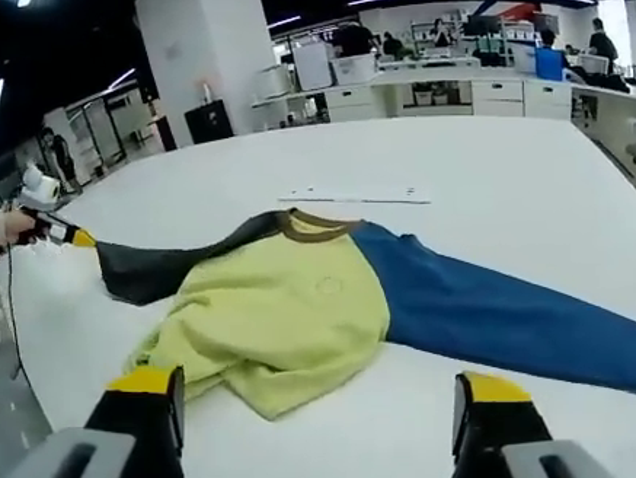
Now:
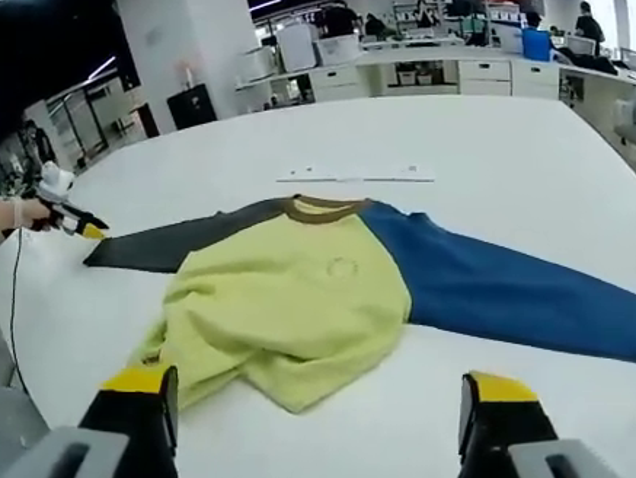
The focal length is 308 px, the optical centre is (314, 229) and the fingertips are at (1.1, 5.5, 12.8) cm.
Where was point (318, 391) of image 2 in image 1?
[291, 400]
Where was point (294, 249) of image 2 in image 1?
[287, 267]
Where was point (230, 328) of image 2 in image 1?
[219, 338]
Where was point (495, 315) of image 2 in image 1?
[471, 336]
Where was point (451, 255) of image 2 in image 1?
[436, 277]
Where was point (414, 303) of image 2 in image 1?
[392, 323]
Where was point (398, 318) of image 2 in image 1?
[374, 336]
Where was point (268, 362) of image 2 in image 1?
[249, 371]
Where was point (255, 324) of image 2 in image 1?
[243, 335]
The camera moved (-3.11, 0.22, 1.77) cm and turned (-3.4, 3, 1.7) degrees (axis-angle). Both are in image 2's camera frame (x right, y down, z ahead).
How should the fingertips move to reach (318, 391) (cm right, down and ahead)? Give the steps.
Same point in image 1: (291, 400)
Lens distortion: large, but it has little effect on this depth
Corrected for the turn = (291, 400) rotated by (3.4, -3, -1.7) degrees = (280, 378)
Shift in x = 280 − 318 = -38 px
Pixels from centre = 280 − 314 = -34 px
Depth = (focal length × move right − pixels from centre × move ahead) / shift = (308 × (-3.11) − (-34) × 1.77) / (-38) = (-957.88 − (-60.18)) / (-38) = -897.7 / (-38) = 23.6 cm
Right of the camera ≈ 0.3 cm
Down from the camera ≈ 13.8 cm
From the fingertips = (right, down, depth) − fingertips = (0.3, 13.8, 23.6) − (1.1, 5.5, 12.8) = (-0.8, 8.3, 10.8) cm
Between the fingers? no
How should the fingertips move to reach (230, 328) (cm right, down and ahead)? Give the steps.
Same point in image 1: (219, 338)
Lens distortion: too large to triangulate
Depth by eye ≈ 25.2 cm
Right of the camera ≈ -7.3 cm
Down from the camera ≈ 8.7 cm
From the fingertips = (right, down, depth) − fingertips = (-7.3, 8.7, 25.2) − (1.1, 5.5, 12.8) = (-8.4, 3.2, 12.4) cm
Between the fingers? no
